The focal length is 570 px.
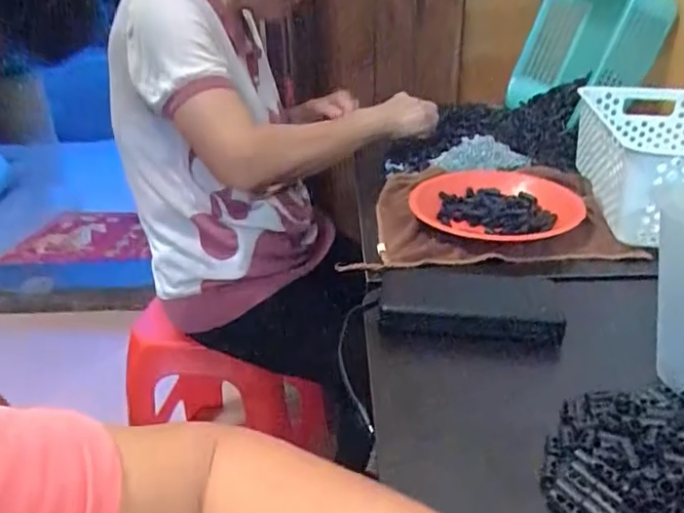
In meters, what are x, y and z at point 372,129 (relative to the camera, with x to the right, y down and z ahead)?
(0.050, -0.208, 0.940)

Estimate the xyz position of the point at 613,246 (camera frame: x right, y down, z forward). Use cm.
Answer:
(30.4, -1.1, 64.2)

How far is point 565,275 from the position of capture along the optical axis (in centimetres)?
59.6

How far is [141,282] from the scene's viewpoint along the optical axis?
199.5 cm

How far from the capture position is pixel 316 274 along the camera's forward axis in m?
0.91

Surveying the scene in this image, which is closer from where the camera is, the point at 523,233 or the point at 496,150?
the point at 523,233

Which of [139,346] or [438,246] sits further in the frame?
[139,346]

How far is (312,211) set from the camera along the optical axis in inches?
40.84

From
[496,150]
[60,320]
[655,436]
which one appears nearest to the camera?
[655,436]

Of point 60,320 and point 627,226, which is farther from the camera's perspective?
point 60,320

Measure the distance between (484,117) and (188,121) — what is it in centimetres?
60.3

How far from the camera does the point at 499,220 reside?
0.67m

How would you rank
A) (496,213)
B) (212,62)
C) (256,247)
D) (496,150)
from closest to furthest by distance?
(496,213)
(212,62)
(496,150)
(256,247)

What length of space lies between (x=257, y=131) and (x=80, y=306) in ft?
4.92

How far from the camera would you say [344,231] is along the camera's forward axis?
3.527ft

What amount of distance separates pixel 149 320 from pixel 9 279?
1479 mm

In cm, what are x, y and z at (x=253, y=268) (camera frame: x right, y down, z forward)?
(-14.6, 2.0, 95.2)

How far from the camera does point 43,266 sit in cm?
220.3

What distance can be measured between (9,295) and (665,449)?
225.4cm

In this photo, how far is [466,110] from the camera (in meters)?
1.14

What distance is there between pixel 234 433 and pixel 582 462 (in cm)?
21.6

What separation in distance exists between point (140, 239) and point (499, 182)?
2.00 metres

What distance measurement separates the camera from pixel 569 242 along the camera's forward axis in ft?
2.06
